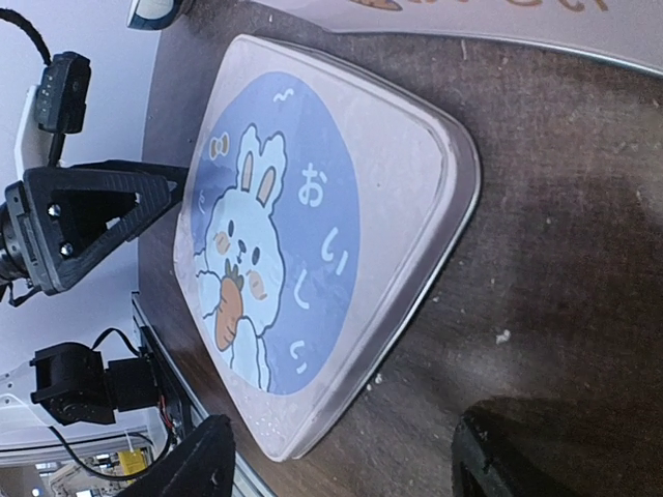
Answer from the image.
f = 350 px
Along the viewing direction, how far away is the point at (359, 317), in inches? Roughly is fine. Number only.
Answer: 4
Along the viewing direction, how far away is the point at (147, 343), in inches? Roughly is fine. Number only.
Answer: 16
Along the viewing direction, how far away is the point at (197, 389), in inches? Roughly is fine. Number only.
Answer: 11
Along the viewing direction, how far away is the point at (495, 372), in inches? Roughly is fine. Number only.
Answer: 3
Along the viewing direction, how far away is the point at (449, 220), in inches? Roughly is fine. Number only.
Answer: 4
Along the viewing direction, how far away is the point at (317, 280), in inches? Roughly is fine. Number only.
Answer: 5
